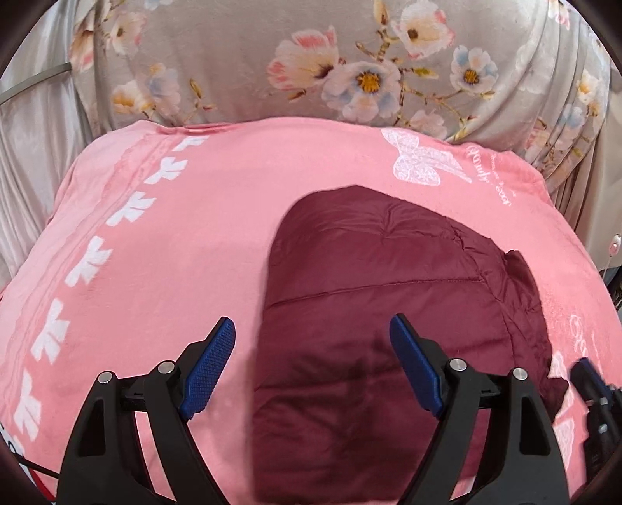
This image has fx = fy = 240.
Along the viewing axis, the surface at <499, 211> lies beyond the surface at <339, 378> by 9.9 inches.
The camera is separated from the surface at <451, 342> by 5.1 inches.
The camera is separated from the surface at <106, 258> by 11.2 inches.
